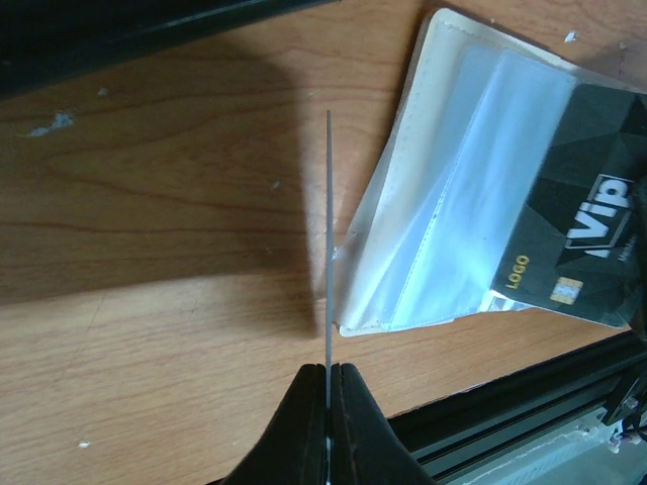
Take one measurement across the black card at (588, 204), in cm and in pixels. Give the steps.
True size ≈ 8.5 cm
Edges: (561, 311), (619, 90)
Apparent size = √((619 - 561)² + (311 - 90)²) = 228 px
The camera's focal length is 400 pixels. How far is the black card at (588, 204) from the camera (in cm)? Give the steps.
Distance from the camera = focal length · true size / apparent size = 400 · 8.5 / 228 = 14.9 cm
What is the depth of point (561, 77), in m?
0.13
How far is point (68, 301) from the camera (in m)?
0.10
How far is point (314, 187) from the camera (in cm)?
11.3
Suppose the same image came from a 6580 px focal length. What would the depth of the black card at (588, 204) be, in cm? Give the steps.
Distance from the camera = focal length · true size / apparent size = 6580 · 8.5 / 228 = 245.3 cm
